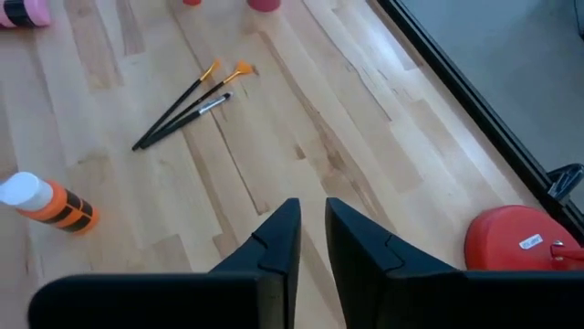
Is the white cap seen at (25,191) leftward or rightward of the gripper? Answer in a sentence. It's left for the white cap seen at (25,191).
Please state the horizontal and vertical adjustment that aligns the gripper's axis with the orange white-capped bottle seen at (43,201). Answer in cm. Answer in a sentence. It's 21.2 centimeters to the left and 5.8 centimeters down.
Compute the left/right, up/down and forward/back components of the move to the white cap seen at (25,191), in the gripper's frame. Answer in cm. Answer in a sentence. In the end effector's own frame, reaching the white cap seen at (25,191) takes a move of 21.7 centimeters to the left, 4.6 centimeters down and 10.9 centimeters forward.
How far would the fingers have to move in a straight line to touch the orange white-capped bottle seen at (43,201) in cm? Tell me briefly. About 24.9 centimeters.
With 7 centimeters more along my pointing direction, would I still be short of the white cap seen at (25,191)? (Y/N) Y
